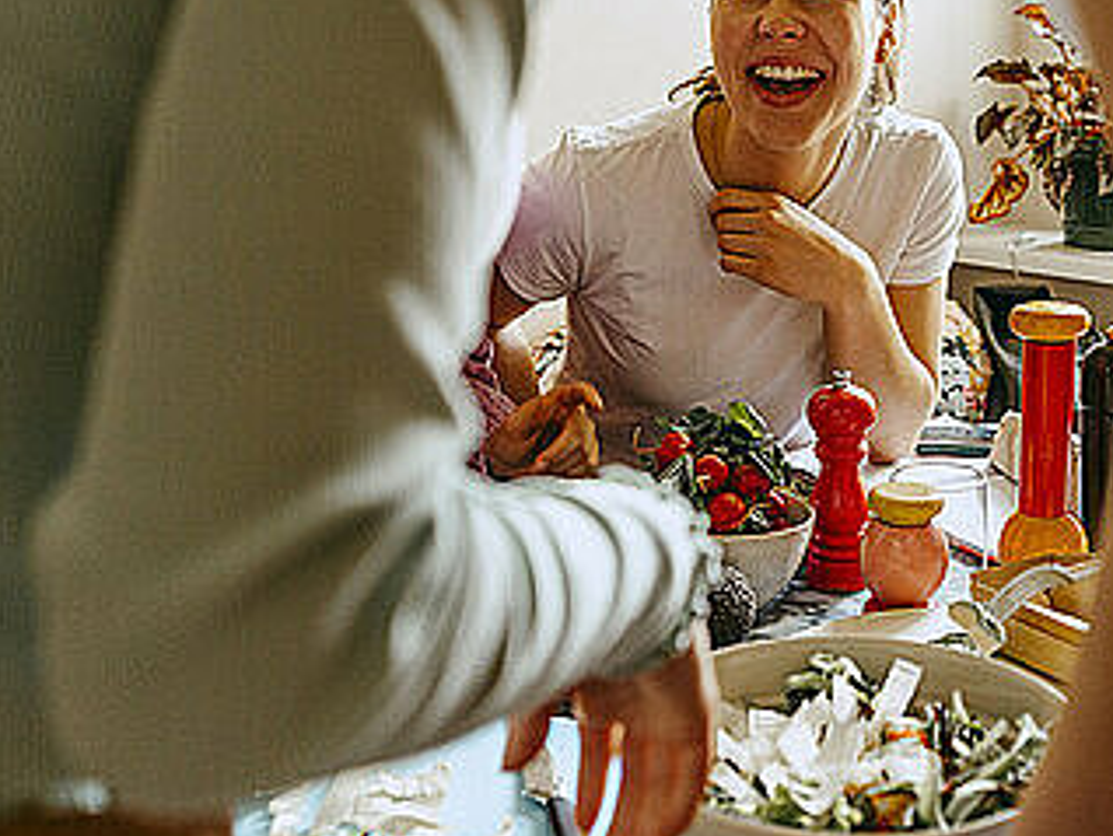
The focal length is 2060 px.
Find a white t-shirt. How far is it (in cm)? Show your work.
Position in the image: (677, 274)
Edge pixels: (516, 292), (960, 215)
Size in the image = sqrt((960 - 516)**2 + (292 - 215)**2) = 451 px
True size ~ 44.4 cm
Depth = focal length * true size / size in the image = 2060 * 44.4 / 451 = 202.8 cm
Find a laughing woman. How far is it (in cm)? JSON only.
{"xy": [750, 197], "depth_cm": 195.4}
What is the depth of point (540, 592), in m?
0.773
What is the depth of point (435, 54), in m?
0.705
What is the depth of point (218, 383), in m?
0.689
